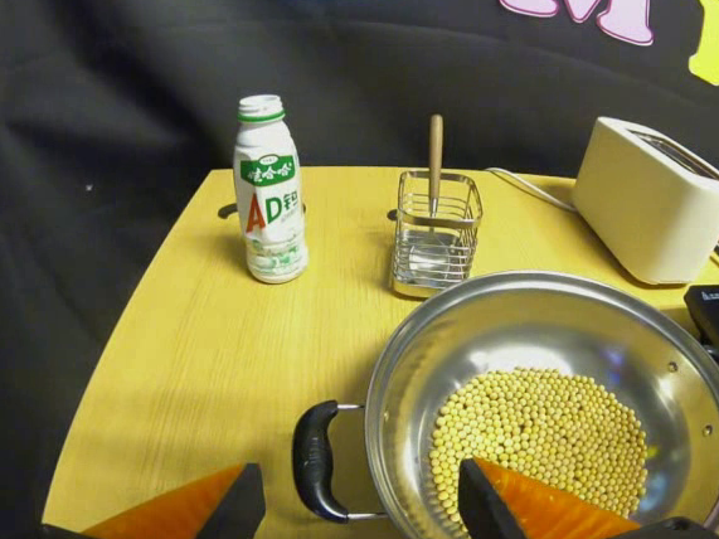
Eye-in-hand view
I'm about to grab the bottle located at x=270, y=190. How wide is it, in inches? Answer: 2.3
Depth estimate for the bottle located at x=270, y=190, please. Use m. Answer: 0.329
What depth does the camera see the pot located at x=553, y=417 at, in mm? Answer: 268
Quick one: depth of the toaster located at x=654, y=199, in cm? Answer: 35.5
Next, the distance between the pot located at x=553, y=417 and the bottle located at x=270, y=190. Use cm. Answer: 31.2
